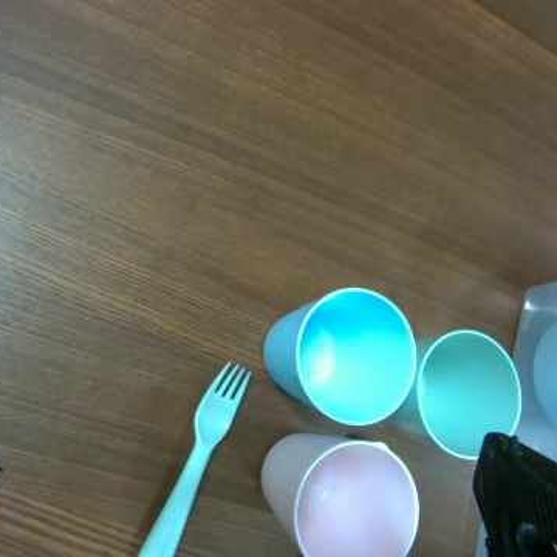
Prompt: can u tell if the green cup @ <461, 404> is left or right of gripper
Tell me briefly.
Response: Right, I think.

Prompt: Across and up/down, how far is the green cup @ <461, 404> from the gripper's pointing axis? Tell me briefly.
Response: Go 150 millimetres right and 150 millimetres down.

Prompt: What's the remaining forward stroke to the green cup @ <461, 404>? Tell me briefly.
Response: Close to 193 millimetres.

